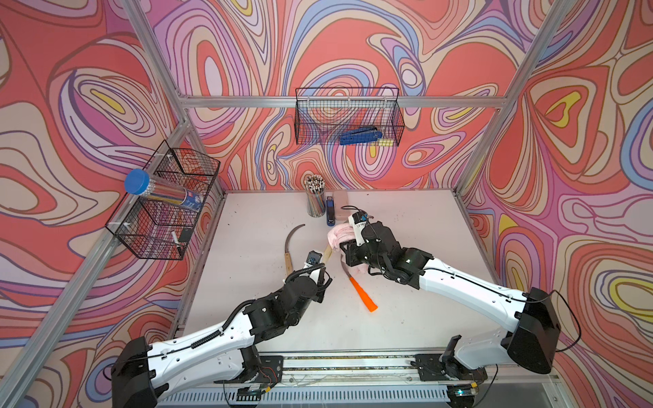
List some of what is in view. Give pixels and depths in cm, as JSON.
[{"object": "blue stapler", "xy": [330, 203], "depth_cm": 114.0}, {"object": "cup of coloured pencils", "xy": [316, 201], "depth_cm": 105.1}, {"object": "aluminium front rail", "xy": [275, 369], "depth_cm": 74.3}, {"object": "blue cap pencil tube", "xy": [194, 200], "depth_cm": 77.5}]
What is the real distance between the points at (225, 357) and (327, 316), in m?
0.351
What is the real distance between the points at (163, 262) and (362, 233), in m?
0.708
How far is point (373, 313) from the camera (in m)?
0.858
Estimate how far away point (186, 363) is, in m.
0.444
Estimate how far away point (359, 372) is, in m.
0.752
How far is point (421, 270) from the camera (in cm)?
52.7
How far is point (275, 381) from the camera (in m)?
0.725
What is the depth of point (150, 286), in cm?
79.0
